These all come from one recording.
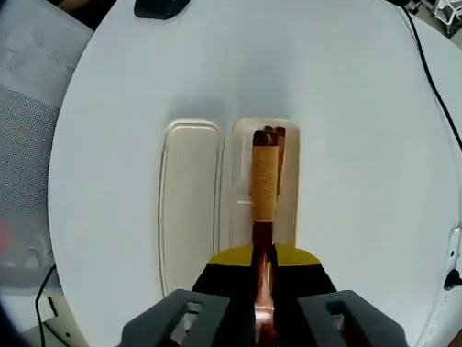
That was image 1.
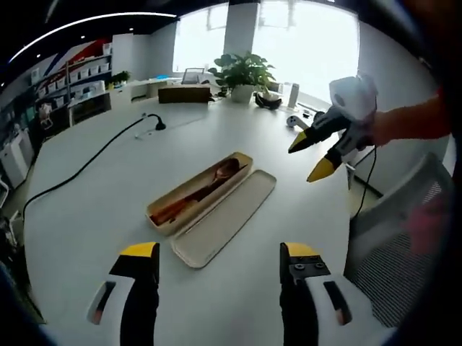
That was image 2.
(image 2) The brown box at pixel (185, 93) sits seventy-five centimetres from the camera.
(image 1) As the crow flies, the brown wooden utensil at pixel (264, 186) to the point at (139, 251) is thirteen centimetres.
